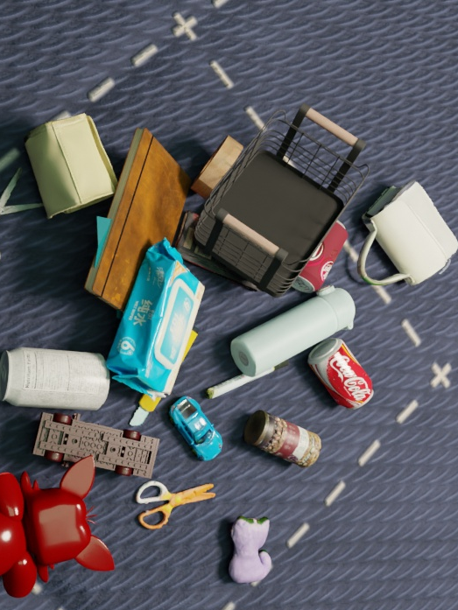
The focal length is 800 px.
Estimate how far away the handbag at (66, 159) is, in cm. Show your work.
Edges: (55, 120), (84, 207)
True size across the view ≈ 12.4 cm
Size in pixels = √((84 - 55)² + (207 - 120)²) = 92 px
Distance = focal length × true size / size in pixels = 800 × 12.4 / 92 = 107.8 cm
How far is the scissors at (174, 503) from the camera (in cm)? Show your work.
Edges: (140, 526), (213, 483)
True size across the view ≈ 12.2 cm
Size in pixels = √((213 - 140)² + (526 - 483)²) = 85 px
Distance = focal length × true size / size in pixels = 800 × 12.2 / 85 = 114.8 cm
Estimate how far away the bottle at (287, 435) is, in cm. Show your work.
Edges: (245, 424), (319, 454)
True size across the view ≈ 12.0 cm
Size in pixels = √((319 - 245)² + (454 - 424)²) = 80 px
Distance = focal length × true size / size in pixels = 800 × 12.0 / 80 = 120.0 cm
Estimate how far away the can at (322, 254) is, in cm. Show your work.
Edges: (345, 226), (300, 292)
True size across the view ≈ 12.3 cm
Size in pixels = √((345 - 300)² + (292 - 226)²) = 80 px
Distance = focal length × true size / size in pixels = 800 × 12.3 / 80 = 123.0 cm
